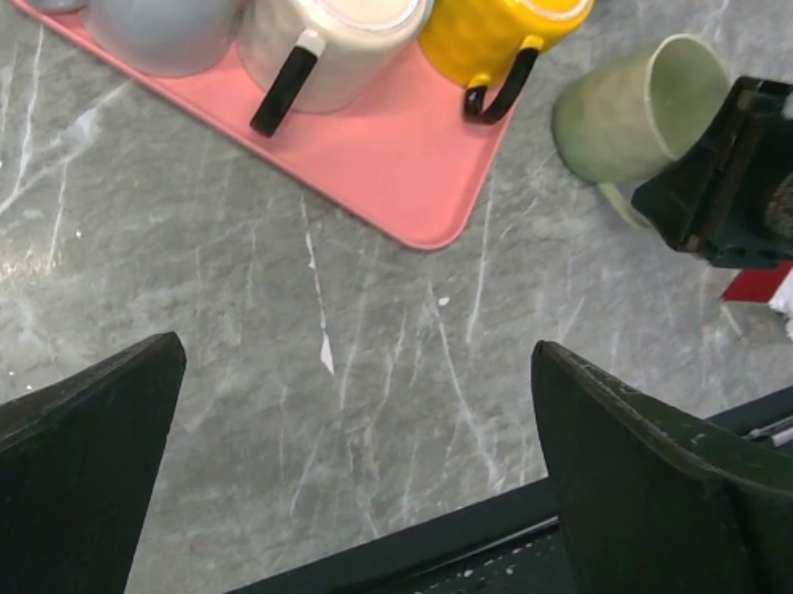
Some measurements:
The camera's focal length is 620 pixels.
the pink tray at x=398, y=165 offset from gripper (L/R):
Right by 0.6 inches
